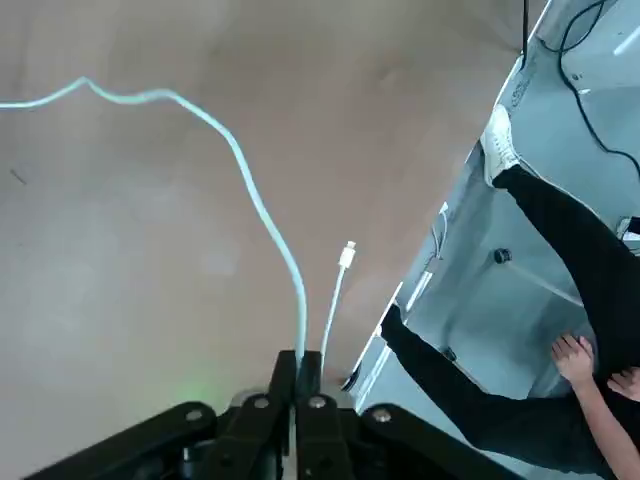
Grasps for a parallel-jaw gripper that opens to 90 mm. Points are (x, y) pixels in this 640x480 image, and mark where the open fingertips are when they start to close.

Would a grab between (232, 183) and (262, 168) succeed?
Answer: Yes

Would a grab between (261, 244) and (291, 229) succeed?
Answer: No

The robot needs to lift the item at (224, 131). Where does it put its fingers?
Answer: [[238, 185], [259, 174]]

